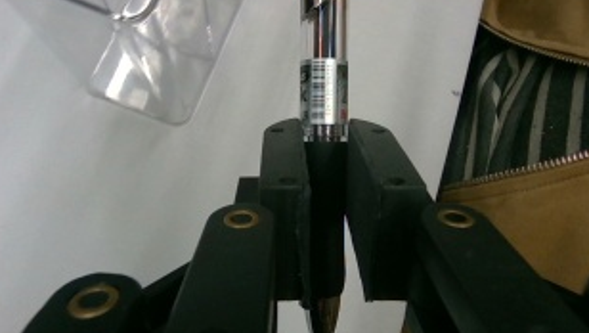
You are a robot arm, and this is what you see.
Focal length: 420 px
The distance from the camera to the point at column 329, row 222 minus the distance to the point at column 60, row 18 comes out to -4 cm.
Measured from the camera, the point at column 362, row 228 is 9 cm away.
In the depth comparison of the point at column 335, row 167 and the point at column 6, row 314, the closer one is the point at column 335, row 167.
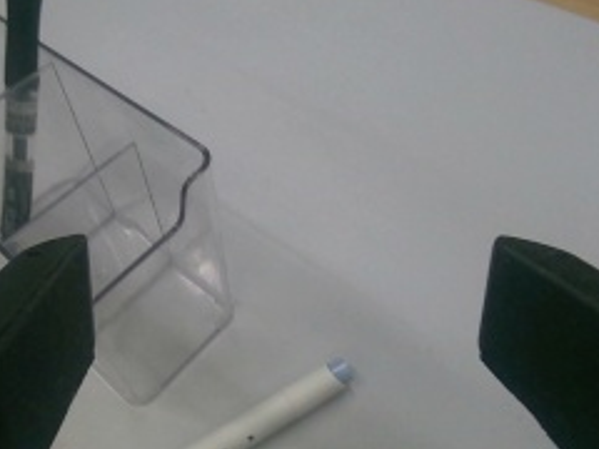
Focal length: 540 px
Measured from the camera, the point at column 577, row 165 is 30 cm away.
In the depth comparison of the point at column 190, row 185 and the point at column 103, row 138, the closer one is the point at column 190, row 185.
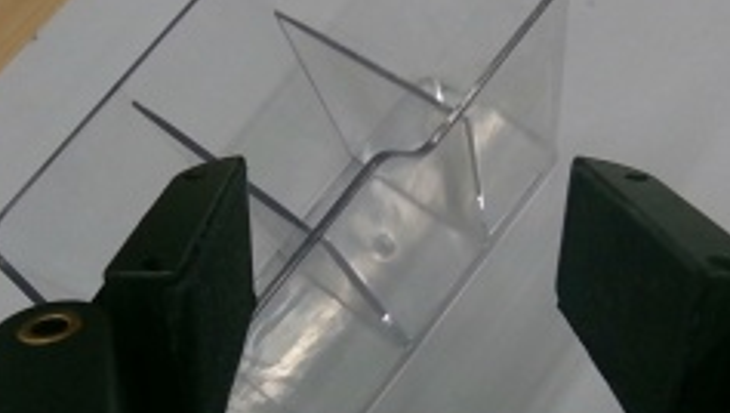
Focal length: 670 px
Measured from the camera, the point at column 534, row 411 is 20 cm away.
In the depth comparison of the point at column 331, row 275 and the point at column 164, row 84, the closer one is the point at column 331, row 275.
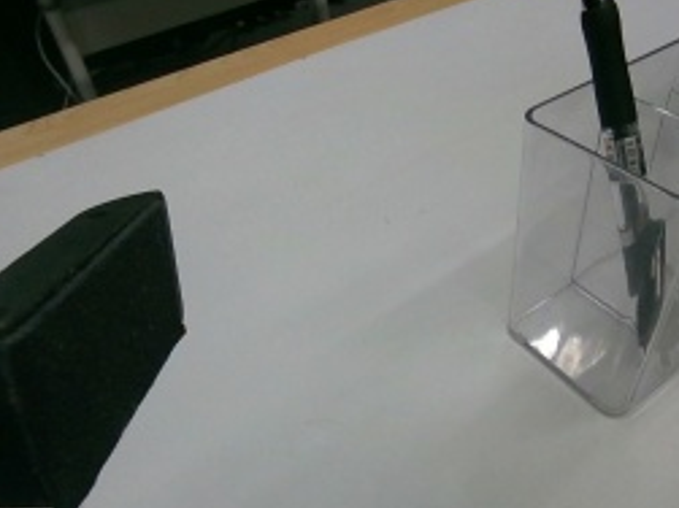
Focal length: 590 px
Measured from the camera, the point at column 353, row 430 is 22 cm away.
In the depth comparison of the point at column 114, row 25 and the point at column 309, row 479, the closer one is the point at column 309, row 479.
